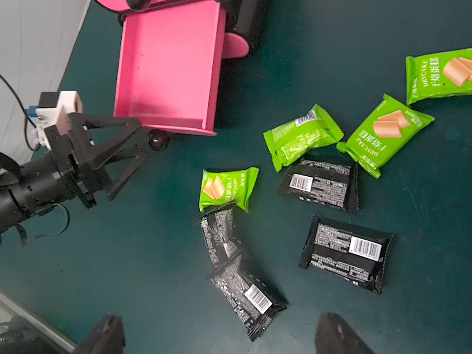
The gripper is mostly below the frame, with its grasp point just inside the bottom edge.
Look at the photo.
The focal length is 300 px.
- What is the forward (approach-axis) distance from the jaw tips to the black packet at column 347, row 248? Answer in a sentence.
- Counting only the direction the gripper points, the black packet at column 347, row 248 is ahead of the jaw tips by 17.3 cm.
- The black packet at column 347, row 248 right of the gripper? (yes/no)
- Yes.
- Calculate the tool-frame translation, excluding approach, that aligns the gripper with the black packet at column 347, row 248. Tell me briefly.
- Go 13.4 cm right and 11.5 cm down.
